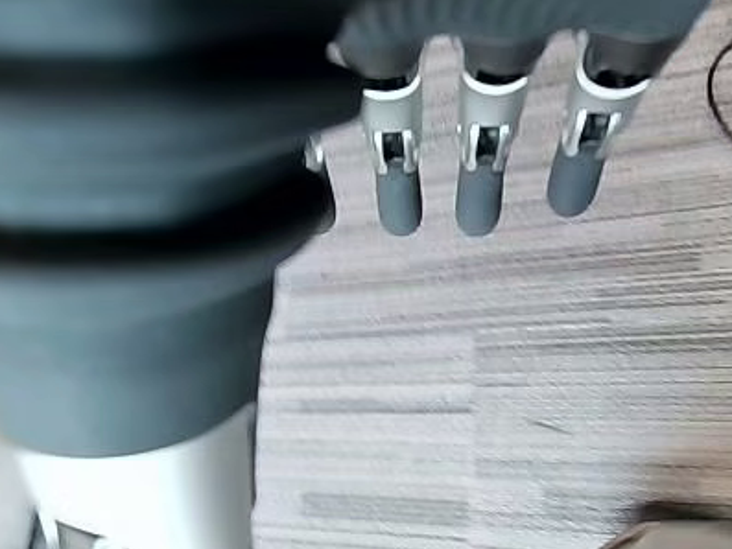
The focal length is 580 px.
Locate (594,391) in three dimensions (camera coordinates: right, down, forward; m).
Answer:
(0.242, 0.125, 0.607)

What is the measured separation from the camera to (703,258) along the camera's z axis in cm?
61.9

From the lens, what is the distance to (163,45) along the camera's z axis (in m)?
0.048

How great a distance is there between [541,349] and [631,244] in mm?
151

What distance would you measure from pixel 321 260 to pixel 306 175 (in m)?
0.735

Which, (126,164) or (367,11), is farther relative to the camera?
(367,11)

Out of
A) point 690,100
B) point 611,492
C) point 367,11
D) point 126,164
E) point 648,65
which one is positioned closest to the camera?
point 126,164

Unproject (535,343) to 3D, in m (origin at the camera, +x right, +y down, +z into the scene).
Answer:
(0.191, 0.079, 0.650)

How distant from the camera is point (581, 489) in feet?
1.887

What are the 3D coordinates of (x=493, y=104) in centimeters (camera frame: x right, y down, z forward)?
(3.1, -4.1, 14.8)

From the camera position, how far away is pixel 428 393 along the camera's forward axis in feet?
2.217

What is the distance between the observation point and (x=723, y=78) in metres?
0.682

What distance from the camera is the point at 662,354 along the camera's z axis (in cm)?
59.6

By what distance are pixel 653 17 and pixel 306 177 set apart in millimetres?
54

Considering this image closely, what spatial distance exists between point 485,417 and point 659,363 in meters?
0.186

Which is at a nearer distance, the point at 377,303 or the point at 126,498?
the point at 126,498

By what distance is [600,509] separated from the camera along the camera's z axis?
1.843ft

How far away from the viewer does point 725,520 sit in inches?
20.61

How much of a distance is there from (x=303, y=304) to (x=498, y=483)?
34.3 centimetres

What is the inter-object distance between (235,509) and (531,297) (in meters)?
0.633

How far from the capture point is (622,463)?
0.571 m

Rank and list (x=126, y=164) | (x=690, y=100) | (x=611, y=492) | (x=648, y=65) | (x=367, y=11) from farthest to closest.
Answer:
(x=690, y=100) → (x=611, y=492) → (x=648, y=65) → (x=367, y=11) → (x=126, y=164)

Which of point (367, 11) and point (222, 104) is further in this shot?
point (367, 11)
